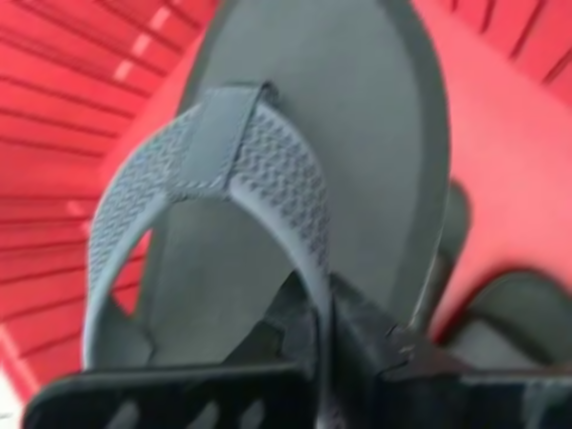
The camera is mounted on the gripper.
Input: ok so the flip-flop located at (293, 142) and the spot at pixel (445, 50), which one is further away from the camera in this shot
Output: The spot at pixel (445, 50).
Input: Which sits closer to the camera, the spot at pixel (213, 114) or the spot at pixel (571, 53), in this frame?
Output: The spot at pixel (213, 114).
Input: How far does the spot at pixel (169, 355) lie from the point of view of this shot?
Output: Approx. 14.6 cm.
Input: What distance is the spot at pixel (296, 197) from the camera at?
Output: Approx. 9.4 cm.
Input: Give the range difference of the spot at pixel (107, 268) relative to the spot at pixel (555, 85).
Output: Approx. -19.3 cm.
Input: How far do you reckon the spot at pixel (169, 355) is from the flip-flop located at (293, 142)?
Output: Approx. 9.7 cm.
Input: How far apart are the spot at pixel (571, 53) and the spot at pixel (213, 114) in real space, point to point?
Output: Approx. 25.1 cm.
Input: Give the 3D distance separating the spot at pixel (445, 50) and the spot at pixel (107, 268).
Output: Approx. 33.9 cm.
